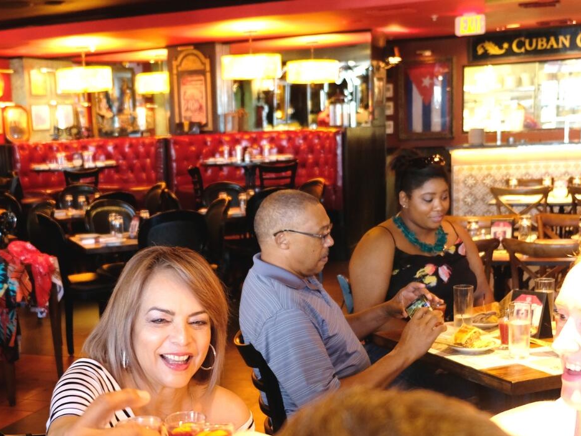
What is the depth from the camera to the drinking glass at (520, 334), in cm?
333.8
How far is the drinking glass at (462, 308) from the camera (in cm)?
364.1
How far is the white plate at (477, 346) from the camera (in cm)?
341.8
